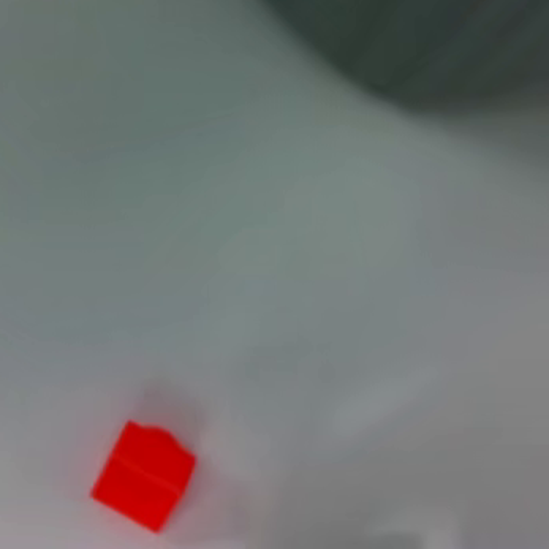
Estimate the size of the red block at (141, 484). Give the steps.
Actual size ≈ 1.7 cm
Edge pixels: (126, 515), (167, 433)
Size in the image = √((167 − 126)² + (515 − 433)²) = 92 px
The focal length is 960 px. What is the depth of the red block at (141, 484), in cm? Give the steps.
Depth = focal length × actual size ÷ size in the image = 960 × 1.7 ÷ 92 = 17.7 cm
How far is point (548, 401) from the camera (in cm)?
20.2
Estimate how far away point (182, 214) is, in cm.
21.1
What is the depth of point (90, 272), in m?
0.206
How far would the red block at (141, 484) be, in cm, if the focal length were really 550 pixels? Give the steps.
Depth = focal length × actual size ÷ size in the image = 550 × 1.7 ÷ 92 = 10.2 cm
